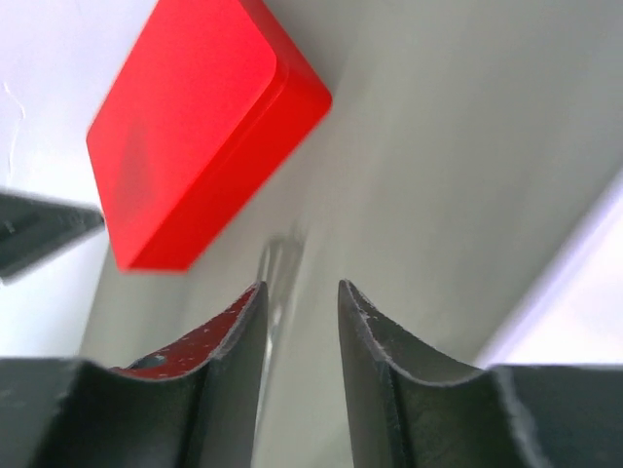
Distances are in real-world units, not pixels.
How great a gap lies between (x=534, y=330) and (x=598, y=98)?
4.86 inches

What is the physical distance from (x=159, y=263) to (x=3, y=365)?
0.352 metres

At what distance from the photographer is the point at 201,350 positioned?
0.082 meters

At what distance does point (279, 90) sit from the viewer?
263 mm

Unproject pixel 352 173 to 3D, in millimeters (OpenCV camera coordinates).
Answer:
(31, -48, 284)

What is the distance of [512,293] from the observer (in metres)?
0.209

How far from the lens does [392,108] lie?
268 millimetres

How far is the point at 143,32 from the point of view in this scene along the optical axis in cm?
37.2

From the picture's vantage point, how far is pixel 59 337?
59.4 centimetres

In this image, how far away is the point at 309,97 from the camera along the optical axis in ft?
0.929

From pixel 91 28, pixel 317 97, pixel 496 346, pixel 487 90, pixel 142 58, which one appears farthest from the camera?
pixel 91 28

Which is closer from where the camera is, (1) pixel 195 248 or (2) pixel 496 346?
(2) pixel 496 346

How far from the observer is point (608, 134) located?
18.9cm

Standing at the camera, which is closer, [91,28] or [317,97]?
[317,97]

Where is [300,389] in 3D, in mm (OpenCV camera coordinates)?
(-8, 117, 293)

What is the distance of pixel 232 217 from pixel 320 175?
10.5cm

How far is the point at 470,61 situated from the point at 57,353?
68.7 cm

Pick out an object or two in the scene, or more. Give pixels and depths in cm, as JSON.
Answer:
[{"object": "tray", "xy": [584, 303], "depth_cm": 18.8}, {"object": "desk", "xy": [467, 128], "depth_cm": 23.4}, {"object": "box", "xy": [196, 128], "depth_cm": 29.8}]
